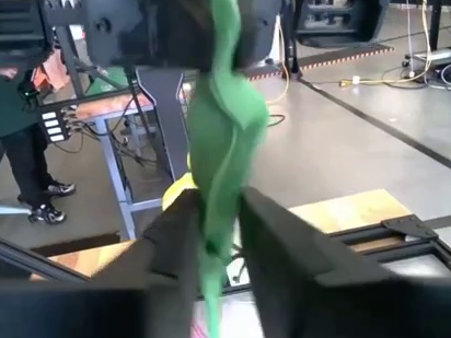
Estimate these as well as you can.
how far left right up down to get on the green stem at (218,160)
0.0 inches to the right, then 0.7 inches up
